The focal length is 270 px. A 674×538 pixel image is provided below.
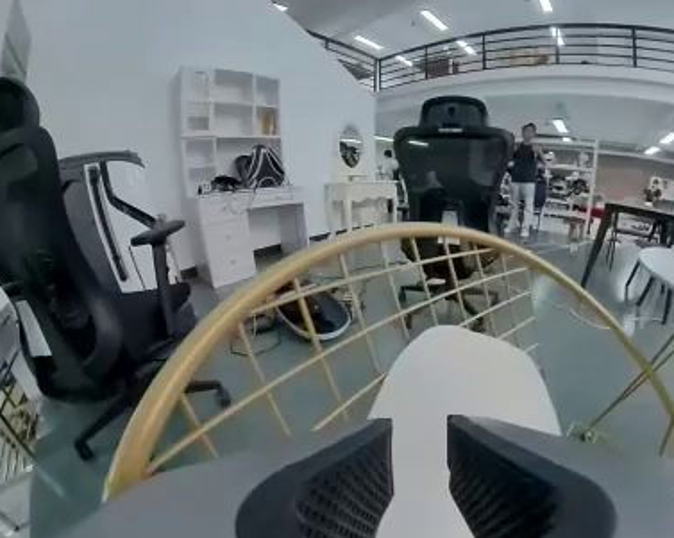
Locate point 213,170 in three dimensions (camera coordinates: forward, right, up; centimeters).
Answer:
(241.4, -113.2, 87.2)

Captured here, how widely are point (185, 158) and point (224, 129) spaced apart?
1.540ft

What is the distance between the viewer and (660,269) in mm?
229

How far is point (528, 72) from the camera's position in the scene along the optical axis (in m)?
3.027

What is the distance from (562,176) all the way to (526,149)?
4.395 feet

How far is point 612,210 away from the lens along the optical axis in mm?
1093

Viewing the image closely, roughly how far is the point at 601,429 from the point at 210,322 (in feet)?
3.621

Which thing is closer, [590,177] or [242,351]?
[242,351]

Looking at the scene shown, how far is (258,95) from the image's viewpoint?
99.67 inches

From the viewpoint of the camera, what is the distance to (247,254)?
2392 mm

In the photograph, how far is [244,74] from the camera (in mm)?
2336

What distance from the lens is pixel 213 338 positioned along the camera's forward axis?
122 millimetres

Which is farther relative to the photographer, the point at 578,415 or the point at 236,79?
the point at 236,79

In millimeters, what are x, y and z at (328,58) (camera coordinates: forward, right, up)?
(3017, -263, 2628)

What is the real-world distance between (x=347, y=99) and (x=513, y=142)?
10.255 feet

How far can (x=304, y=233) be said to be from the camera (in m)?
2.751

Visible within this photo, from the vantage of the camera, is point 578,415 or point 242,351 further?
point 242,351
